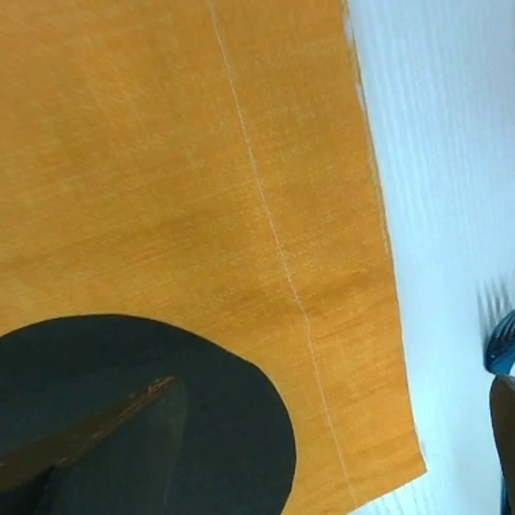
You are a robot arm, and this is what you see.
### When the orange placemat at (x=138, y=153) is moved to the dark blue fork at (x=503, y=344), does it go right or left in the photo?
right

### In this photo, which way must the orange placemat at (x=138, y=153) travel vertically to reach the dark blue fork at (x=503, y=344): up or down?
down

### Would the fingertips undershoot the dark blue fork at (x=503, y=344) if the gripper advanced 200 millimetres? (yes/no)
no

